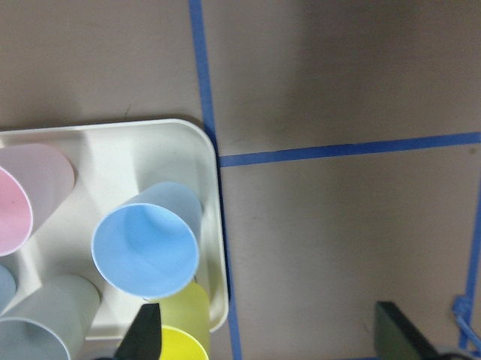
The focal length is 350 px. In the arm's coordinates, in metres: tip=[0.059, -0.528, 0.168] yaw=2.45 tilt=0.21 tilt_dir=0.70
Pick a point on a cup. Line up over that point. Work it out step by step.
Cup: pixel (35, 172)
Going straight down, the gripper lands at: (262, 187)
Gap right in the image: about -0.172 m
Gap up in the image: about 0.032 m
Image right, in the arm's axes = (cos(yaw), sin(yaw)) = (cos(2.45), sin(2.45)) = (-0.770, 0.638)
Image up, in the arm's axes = (-sin(yaw), cos(yaw)) = (-0.638, -0.770)
Move = gap right * image right + gap up * image up = -0.172 * (-0.770, 0.638) + 0.032 * (-0.638, -0.770) = (0.112, -0.134) m
Target = tip + move = (0.059, -0.528) + (0.112, -0.134) = (0.171, -0.662) m
Length of the move = sqrt(0.112^2 + (-0.134)^2) = 0.175 m
Lined up before the move (within 0.02 m)? 0.175 >= 0.02, so no
